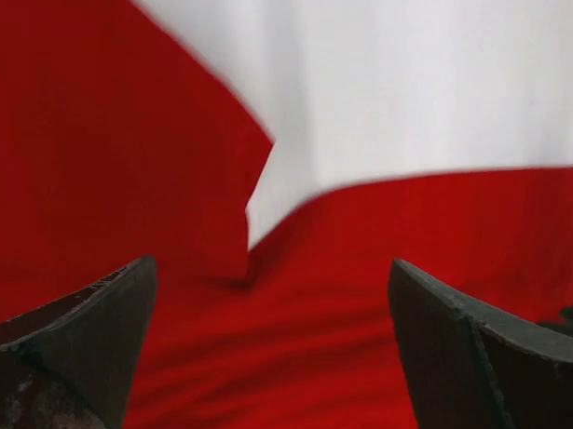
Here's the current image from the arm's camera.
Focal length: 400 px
The surface at column 409, row 255 lies at roughly 11.5 inches from the camera.
The distance between the lens and the surface at column 437, row 76 is 11.1 inches.
The extra depth of the surface at column 375, row 339 over the surface at column 409, row 293 is 6.2 inches.
In this image, the depth of the surface at column 135, row 11 is roughly 7.2 inches.
From the surface at column 409, row 293 to the surface at column 437, row 76 it is 8.1 inches.
The camera depth at the surface at column 269, row 91 is 8.8 inches.
